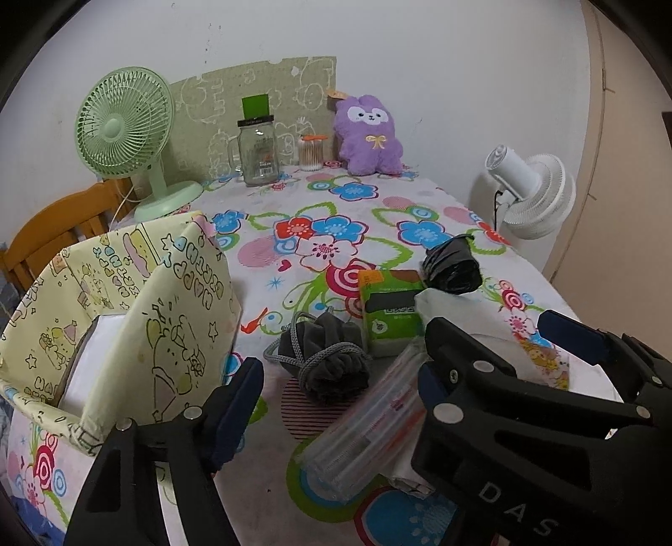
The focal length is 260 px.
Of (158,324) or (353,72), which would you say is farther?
(353,72)

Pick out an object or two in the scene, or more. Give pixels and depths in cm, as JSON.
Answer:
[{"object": "yellow fabric basket", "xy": [126, 302], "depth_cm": 18.8}, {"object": "grey drawstring pouch", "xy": [324, 357], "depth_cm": 14.3}]

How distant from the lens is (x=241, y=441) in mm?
135

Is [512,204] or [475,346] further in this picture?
[512,204]

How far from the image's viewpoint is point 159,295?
0.10 metres

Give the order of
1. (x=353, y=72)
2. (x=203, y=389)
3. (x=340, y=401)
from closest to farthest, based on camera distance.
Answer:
(x=203, y=389)
(x=340, y=401)
(x=353, y=72)

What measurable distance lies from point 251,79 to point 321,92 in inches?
6.69

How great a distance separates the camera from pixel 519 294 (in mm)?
225

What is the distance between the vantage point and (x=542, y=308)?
209 mm

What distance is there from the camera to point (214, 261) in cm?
16.3

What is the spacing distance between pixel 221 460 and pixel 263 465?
8.1 cm

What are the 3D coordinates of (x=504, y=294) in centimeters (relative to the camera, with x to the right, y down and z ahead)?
(16.9, 0.0, 22.6)

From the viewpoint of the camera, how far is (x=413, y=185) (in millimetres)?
454

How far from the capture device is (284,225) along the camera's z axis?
334 mm

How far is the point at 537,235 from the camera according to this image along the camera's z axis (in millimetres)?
546

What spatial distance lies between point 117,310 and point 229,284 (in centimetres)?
14.4

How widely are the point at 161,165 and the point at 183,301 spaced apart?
505mm

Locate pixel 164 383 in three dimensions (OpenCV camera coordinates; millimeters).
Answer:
(-79, 41, 93)
